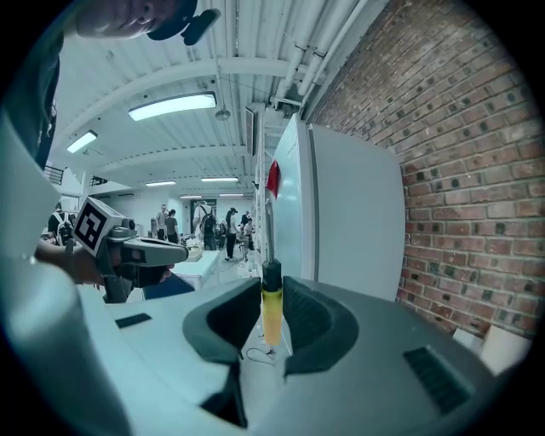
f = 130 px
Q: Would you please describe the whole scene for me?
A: This is a wide fisheye view of a large indoor room with a white beamed ceiling, a brick wall on the right and a tall white cabinet-like unit beside it. Dark gripper jaws in the foreground hold a slim object with a yellowish lower part, and another device with a black-and-white square marker is on the left. Several people are standing in the background.
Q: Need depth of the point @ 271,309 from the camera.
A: About 106 mm.
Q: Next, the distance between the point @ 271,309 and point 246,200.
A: About 3907 mm.
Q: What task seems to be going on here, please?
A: The gripper seems to be holding up a slim object with a dark top and a yellowish lower part, though what it will be used for isn't clear.
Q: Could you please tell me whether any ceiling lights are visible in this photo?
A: Yes, there are several rectangular lights on the ceiling.
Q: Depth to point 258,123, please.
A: About 1633 mm.
